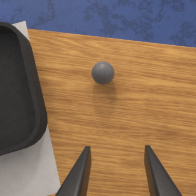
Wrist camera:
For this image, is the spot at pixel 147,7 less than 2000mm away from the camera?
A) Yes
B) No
A
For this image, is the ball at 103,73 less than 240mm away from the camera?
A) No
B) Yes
A
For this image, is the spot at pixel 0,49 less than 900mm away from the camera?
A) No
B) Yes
B
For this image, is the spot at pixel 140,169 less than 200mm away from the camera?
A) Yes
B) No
B
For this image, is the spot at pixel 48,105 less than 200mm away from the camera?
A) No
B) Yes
A
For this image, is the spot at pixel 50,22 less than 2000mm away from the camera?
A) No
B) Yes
B
